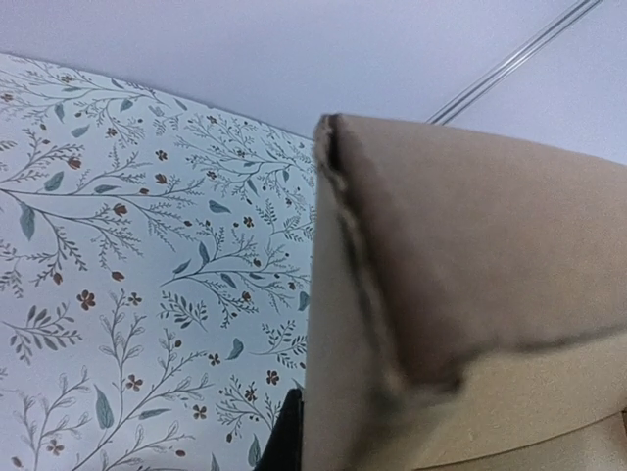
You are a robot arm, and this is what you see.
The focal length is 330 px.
**Question:** Ranking the surface at (x=340, y=90) and the surface at (x=115, y=110) by distance from the camera, which comes out farther?
Options: the surface at (x=340, y=90) | the surface at (x=115, y=110)
**Answer:** the surface at (x=340, y=90)

**Question:** the depth at the surface at (x=433, y=75)?
Options: 35.3 cm | 66.4 cm
**Answer:** 66.4 cm

**Question:** What's the depth of the surface at (x=139, y=102) in this frame?
Options: 171.5 cm | 83.0 cm | 19.4 cm | 40.1 cm
**Answer:** 40.1 cm

